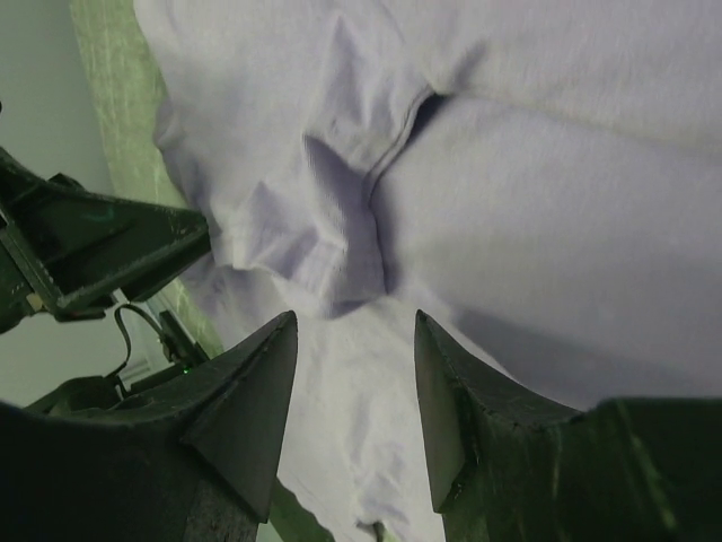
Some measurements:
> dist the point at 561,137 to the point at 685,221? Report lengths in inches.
~1.3 in
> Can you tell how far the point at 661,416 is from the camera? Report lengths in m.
~0.033 m
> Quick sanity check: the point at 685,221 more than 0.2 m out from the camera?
No
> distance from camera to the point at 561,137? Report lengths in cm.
~10.7 cm
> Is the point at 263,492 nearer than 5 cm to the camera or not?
No
